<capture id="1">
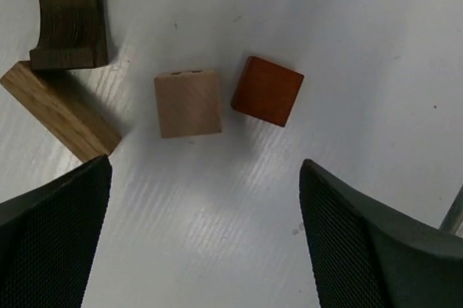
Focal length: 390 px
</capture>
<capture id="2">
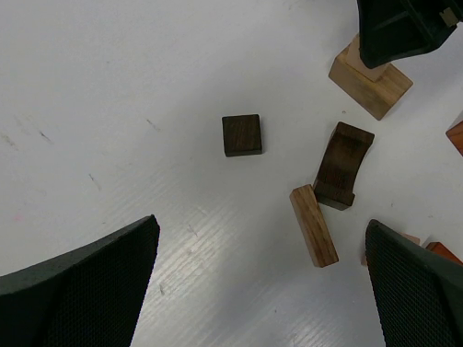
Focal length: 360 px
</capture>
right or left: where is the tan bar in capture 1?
Left.
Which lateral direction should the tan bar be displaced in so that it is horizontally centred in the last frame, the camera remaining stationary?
Left.
